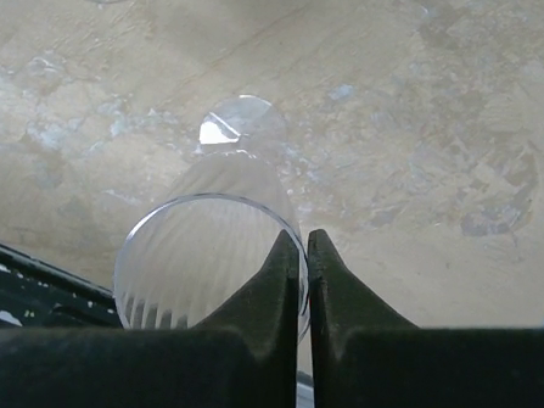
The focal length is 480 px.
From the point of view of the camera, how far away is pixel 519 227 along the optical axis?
355 mm

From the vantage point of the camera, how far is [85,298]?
1.177ft

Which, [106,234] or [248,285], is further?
[106,234]

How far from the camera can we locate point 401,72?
0.312 meters

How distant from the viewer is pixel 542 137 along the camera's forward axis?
0.331 m

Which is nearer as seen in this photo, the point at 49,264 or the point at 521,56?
the point at 521,56

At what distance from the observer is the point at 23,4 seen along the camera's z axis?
292mm

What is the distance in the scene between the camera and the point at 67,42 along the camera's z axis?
300 millimetres

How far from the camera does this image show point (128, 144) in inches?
12.75

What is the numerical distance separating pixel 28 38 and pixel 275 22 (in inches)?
6.01

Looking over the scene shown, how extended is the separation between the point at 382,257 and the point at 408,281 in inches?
1.22

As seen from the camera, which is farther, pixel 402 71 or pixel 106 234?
pixel 106 234

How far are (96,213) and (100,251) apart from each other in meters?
0.029

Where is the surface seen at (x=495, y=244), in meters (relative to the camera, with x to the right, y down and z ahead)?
(0.174, 0.031, 0.360)

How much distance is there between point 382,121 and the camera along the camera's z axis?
0.324 metres

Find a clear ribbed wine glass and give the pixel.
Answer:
(196, 270)

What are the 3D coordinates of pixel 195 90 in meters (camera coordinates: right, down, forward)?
(-0.050, -0.074, 0.313)

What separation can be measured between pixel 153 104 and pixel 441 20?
0.645 feet
